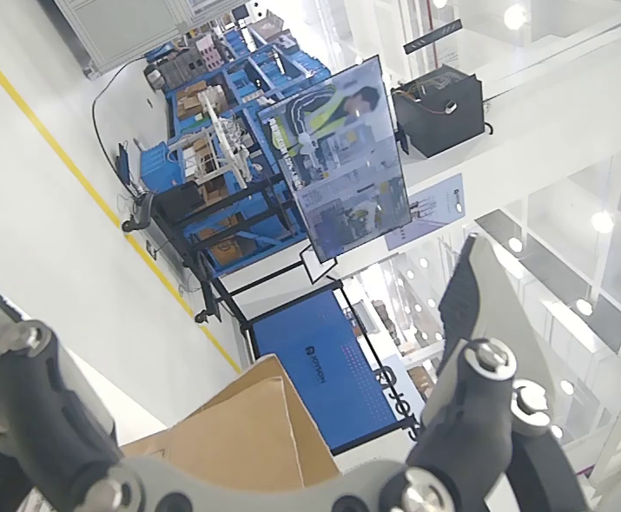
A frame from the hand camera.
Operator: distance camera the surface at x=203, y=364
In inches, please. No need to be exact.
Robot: about 114 in
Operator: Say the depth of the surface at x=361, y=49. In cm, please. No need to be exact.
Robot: about 970 cm
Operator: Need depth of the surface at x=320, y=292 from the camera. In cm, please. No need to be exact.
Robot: about 439 cm
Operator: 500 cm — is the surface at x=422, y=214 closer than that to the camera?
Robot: yes
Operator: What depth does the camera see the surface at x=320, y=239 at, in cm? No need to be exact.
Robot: about 333 cm
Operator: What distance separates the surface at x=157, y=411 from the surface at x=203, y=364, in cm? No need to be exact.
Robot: about 92 cm
